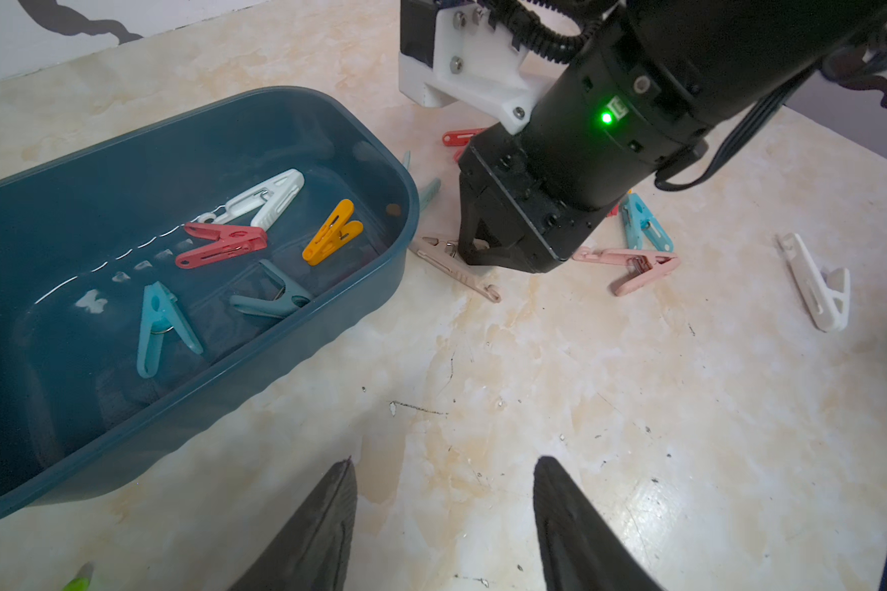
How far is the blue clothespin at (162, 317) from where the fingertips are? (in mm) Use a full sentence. The blue clothespin at (162, 317) sits 202 mm from the gripper's fingertips.
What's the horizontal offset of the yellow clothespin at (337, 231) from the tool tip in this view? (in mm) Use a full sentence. The left/right gap between the gripper fingers and the yellow clothespin at (337, 231) measures 70 mm left.
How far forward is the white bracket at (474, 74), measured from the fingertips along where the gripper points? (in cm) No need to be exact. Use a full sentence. The forward distance from the fingertips along the gripper's pointing direction to the white bracket at (474, 74) is 14 cm.
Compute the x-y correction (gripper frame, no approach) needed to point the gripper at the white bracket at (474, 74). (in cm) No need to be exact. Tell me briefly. The gripper should go 2 cm right and 10 cm up.
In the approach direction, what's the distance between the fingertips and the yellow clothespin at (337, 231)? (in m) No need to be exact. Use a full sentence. Ignoring sideways offset, the yellow clothespin at (337, 231) is ahead of the fingertips along the approach axis by 0.17 m.
